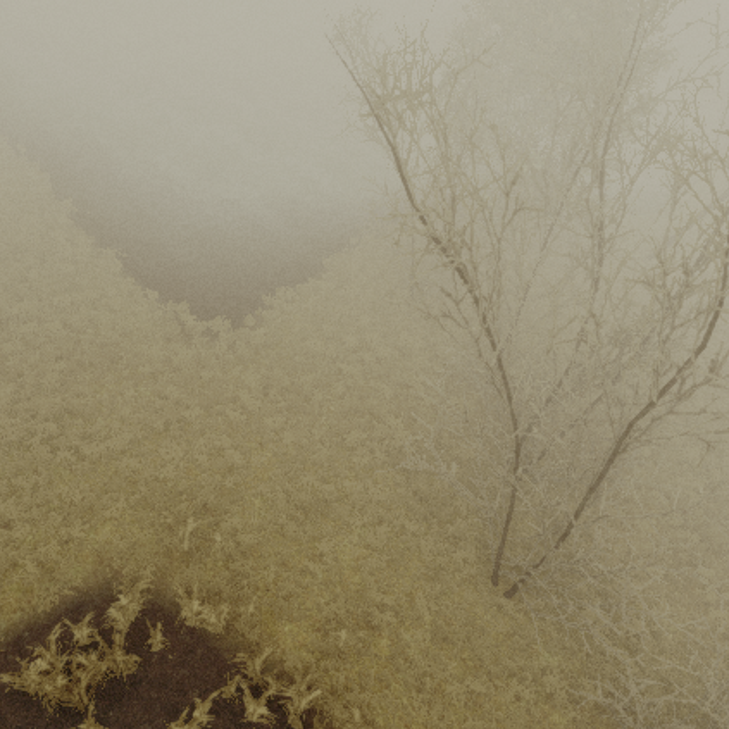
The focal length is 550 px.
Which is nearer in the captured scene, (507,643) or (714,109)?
(507,643)

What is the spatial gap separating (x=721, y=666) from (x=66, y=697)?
14106mm

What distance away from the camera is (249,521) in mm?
14278

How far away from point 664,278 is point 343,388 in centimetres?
1065

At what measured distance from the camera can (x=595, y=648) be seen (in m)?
14.0

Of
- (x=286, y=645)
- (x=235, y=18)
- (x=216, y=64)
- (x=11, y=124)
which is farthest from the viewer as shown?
(x=235, y=18)

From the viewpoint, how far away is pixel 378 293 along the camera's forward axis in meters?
21.6

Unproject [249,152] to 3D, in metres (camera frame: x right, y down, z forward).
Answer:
(-6.36, -11.59, 28.95)

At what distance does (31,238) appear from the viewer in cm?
1950

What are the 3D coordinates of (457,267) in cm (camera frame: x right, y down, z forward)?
(139, -151, 869)

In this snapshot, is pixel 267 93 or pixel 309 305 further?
pixel 267 93

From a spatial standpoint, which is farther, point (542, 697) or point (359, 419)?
point (359, 419)

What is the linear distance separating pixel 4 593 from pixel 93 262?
1201cm

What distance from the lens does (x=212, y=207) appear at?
2433cm

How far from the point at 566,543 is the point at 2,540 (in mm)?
14109

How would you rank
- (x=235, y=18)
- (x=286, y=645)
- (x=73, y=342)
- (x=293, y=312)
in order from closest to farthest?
(x=286, y=645) < (x=73, y=342) < (x=293, y=312) < (x=235, y=18)

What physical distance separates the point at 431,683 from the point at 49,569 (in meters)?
8.95

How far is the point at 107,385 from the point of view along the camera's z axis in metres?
15.8

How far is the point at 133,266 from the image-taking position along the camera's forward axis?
798 inches

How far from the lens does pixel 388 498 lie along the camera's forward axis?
15572 millimetres

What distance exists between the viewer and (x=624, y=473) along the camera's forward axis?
18.1 metres
